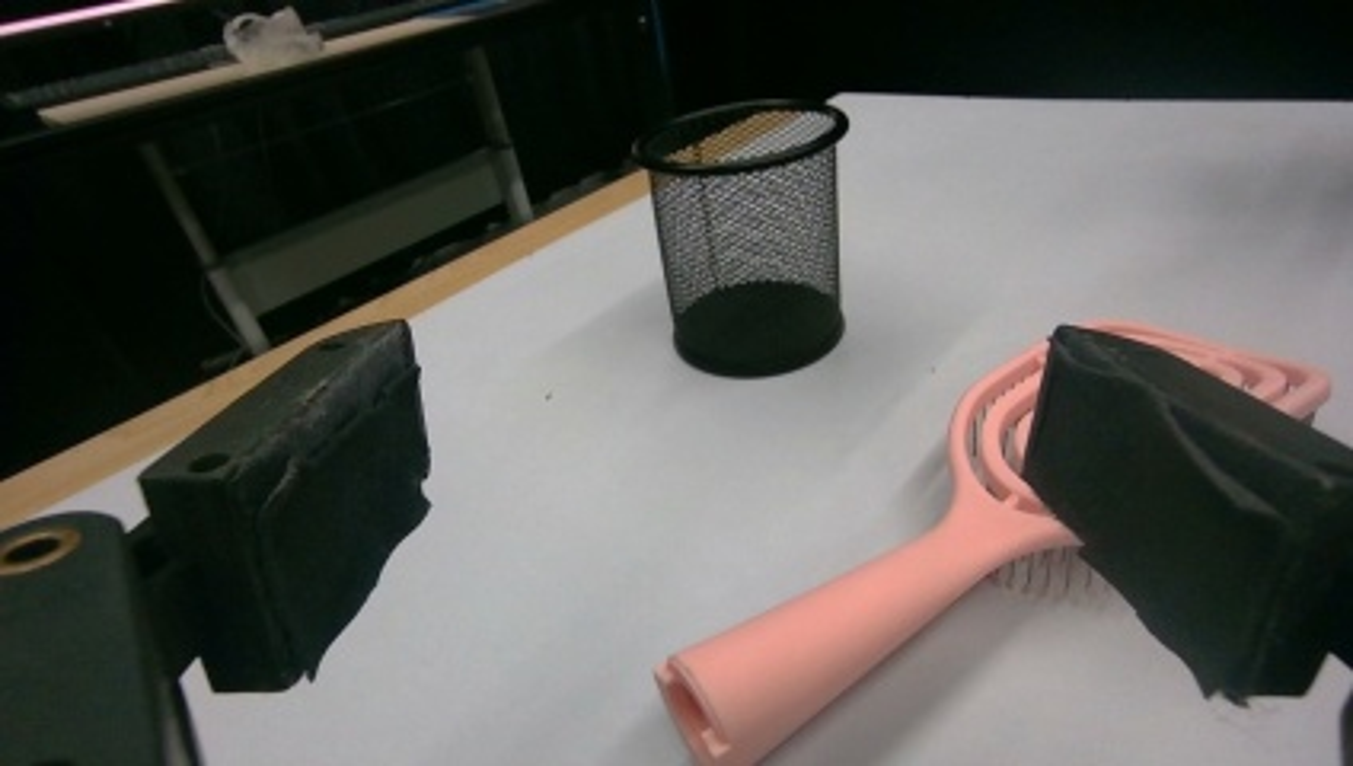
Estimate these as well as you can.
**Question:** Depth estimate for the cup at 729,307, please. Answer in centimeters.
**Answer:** Roughly 30.7 cm

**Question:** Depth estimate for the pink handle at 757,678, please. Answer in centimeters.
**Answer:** Roughly 15.8 cm

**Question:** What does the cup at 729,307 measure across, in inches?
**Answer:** Roughly 3.0 in

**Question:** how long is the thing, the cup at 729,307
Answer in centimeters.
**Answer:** Roughly 12.7 cm

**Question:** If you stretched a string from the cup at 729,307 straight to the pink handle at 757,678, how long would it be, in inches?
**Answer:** Roughly 7.1 in

